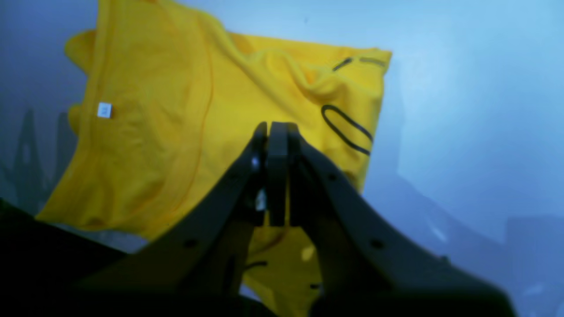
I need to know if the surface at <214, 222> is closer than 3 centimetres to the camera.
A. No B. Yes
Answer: A
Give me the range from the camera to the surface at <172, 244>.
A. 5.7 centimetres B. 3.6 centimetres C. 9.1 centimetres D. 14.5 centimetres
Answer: A
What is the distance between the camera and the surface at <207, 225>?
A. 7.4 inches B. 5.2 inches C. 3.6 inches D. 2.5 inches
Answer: D
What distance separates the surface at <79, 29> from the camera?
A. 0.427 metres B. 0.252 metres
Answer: B
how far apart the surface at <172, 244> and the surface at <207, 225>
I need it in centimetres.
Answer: 0.9 centimetres
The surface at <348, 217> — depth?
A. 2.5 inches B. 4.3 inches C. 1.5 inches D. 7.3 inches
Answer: A
